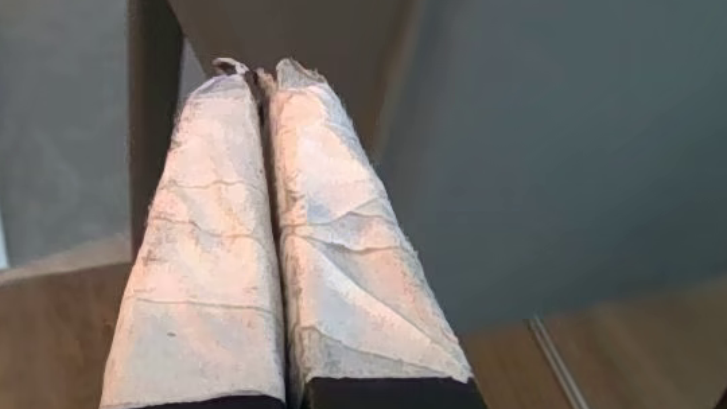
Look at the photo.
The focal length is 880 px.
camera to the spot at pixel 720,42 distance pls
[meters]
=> 0.317
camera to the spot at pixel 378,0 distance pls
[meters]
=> 0.527
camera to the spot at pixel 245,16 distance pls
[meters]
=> 0.501
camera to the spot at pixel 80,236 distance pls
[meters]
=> 1.095
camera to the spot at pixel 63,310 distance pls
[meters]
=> 1.015
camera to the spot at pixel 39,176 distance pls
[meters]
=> 1.154
